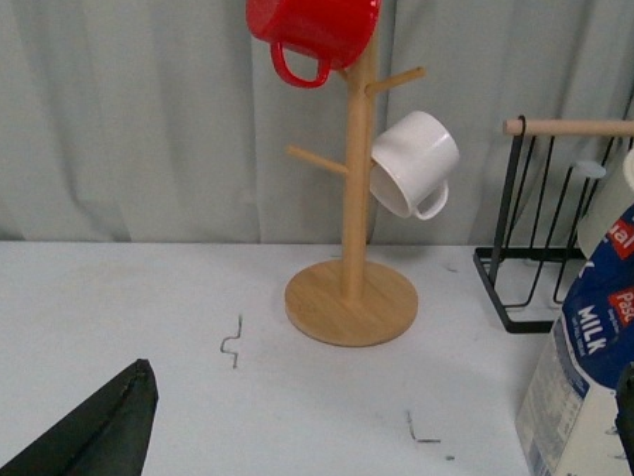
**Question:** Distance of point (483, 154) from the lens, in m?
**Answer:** 0.562m.

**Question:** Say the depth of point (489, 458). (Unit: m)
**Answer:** 0.389m.

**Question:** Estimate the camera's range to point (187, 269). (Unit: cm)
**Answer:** 59.3cm.

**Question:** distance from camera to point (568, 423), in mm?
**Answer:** 318mm.

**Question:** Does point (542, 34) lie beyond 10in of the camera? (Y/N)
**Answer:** Y.

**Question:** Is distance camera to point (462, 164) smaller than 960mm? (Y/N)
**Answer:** Y.

